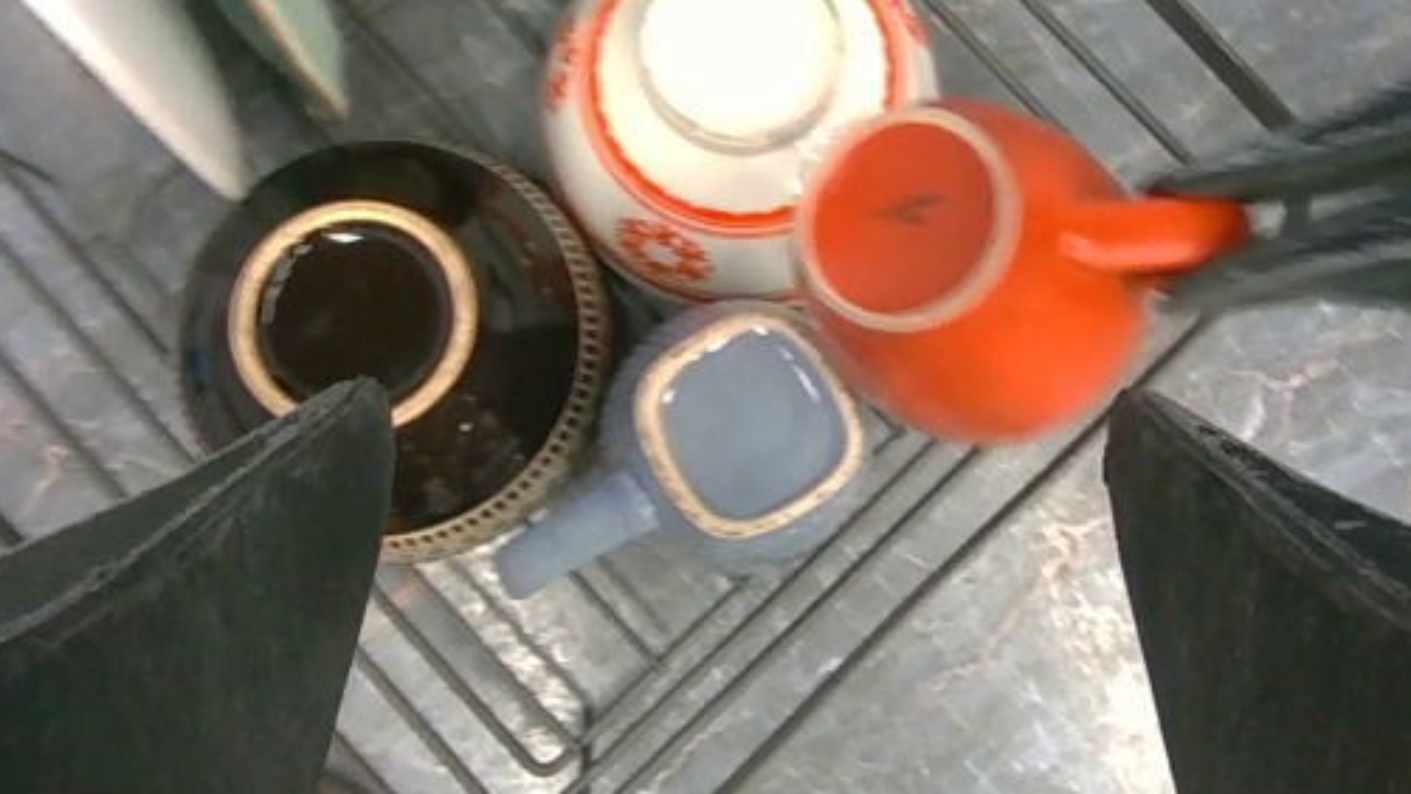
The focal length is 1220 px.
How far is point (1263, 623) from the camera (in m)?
0.103
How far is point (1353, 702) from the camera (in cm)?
8.8
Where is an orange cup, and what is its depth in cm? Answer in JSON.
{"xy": [984, 254], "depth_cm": 19.0}
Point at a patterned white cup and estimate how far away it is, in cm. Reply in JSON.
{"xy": [736, 49], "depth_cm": 28.9}
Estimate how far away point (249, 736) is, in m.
0.107
